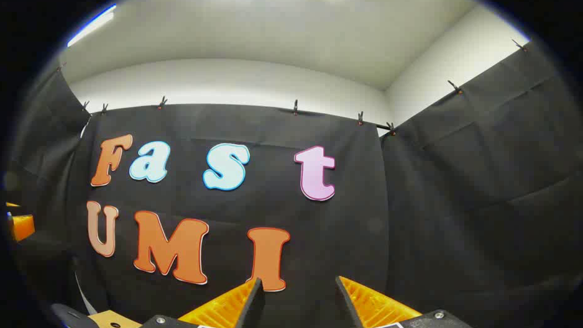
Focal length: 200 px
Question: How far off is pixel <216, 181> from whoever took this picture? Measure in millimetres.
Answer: 849 millimetres

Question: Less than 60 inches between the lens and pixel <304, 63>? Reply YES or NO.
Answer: NO

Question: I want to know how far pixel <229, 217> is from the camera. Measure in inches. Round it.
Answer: 31 inches

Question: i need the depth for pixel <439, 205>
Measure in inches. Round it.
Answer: 26 inches

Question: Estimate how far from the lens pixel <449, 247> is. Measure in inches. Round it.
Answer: 21 inches

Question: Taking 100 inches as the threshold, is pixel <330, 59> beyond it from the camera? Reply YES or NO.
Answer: NO

